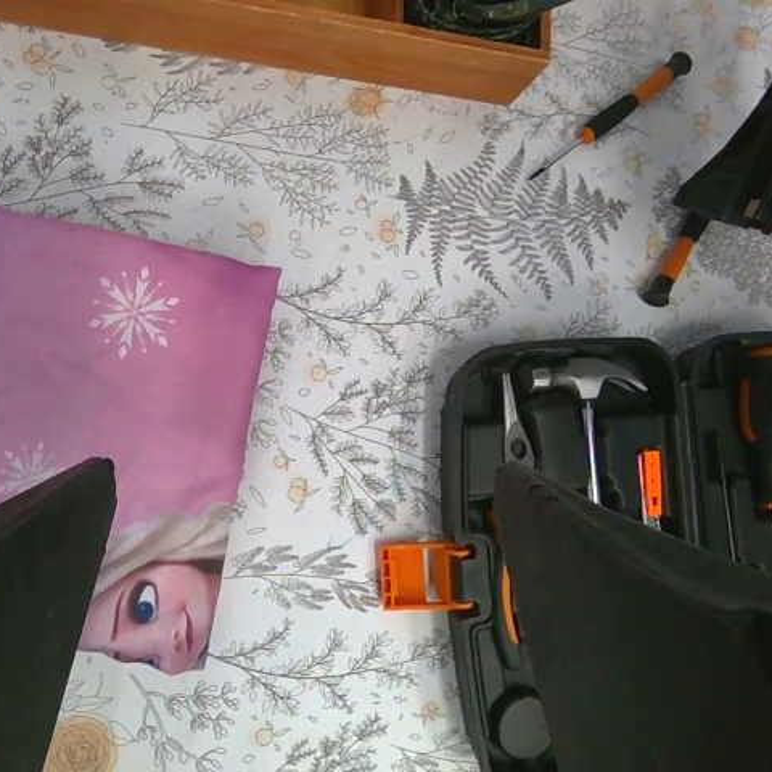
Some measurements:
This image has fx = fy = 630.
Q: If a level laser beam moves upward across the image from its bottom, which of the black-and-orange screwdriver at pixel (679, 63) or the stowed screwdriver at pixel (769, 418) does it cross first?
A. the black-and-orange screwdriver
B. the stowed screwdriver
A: B
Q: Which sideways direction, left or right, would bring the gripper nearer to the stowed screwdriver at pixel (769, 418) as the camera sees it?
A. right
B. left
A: A
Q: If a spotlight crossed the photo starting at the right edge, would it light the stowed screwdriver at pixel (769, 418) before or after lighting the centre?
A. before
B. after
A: A
